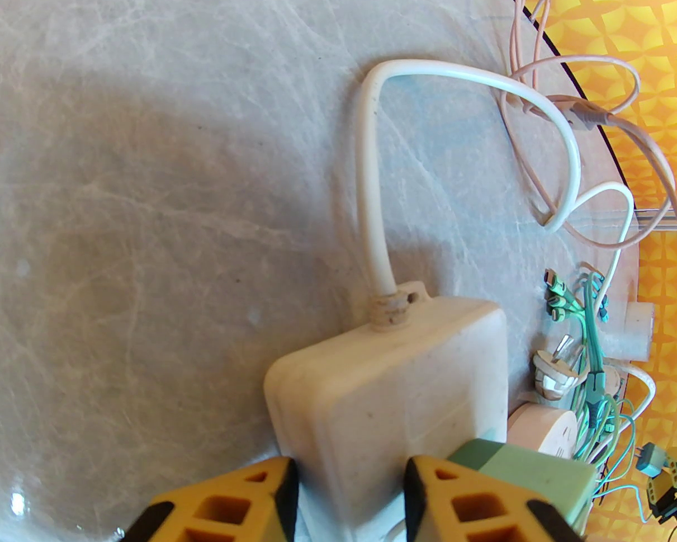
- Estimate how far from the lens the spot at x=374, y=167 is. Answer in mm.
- Its depth is about 107 mm.
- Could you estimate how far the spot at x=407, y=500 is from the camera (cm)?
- It's roughly 8.1 cm from the lens.
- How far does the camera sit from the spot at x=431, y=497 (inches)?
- 2.6 in from the camera.
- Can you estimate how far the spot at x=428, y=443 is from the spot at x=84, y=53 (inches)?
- My estimate is 5.6 in.
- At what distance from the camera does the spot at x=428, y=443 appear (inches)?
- 3.8 in.
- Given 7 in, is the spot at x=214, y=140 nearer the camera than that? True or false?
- true
